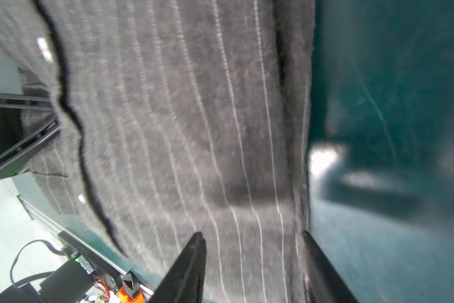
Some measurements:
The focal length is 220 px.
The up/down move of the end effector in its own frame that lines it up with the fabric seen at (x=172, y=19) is 83 millimetres up.
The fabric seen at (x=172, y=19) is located 88 millimetres from the end effector's fingertips.
